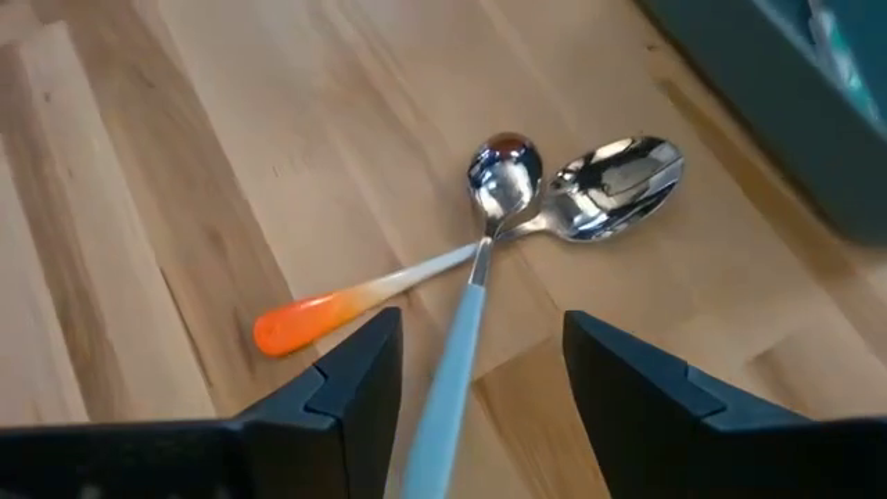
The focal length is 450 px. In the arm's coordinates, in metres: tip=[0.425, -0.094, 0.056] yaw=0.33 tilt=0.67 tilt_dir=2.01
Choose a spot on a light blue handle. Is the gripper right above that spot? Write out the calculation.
Light blue handle: at (448, 379)
Where the gripper would land: (494, 349)
Offset right in the picture ≈ -0.017 m
Offset up in the picture ≈ -0.011 m
Picture right, in the arm's axes = (cos(yaw), sin(yaw)) = (cos(0.33), sin(0.33)) = (0.946, 0.324)
Picture up, in the arm's axes = (-sin(yaw), cos(yaw)) = (-0.324, 0.946)
Move = offset right · picture right + offset up · picture up = -0.017 · (0.946, 0.324) + (-0.011) · (-0.324, 0.946) = (-0.013, -0.016) m
Goal = tip + move = (0.425, -0.094) + (-0.013, -0.016) = (0.412, -0.110) m
Distance to move = √((-0.013)² + (-0.016)²) = 0.021 m
Lined up (within 0.02 m)? 0.021 ≥ 0.02, so no
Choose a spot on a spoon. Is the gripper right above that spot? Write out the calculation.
Spoon: at (614, 185)
Where the gripper would land: (494, 349)
Offset right in the picture ≈ 0.045 m
Offset up in the picture ≈ 0.057 m
Picture right, in the arm's axes = (cos(yaw), sin(yaw)) = (cos(0.33), sin(0.33)) = (0.946, 0.324)
Picture up, in the arm's axes = (-sin(yaw), cos(yaw)) = (-0.324, 0.946)
Move = offset right · picture right + offset up · picture up = 0.045 · (0.946, 0.324) + 0.057 · (-0.324, 0.946) = (0.024, 0.069) m
Goal = tip + move = (0.425, -0.094) + (0.024, 0.069) = (0.449, -0.025) m
Distance to move = √(0.024² + 0.069²) = 0.073 m
Lined up (within 0.02 m)? 0.073 ≥ 0.02, so no
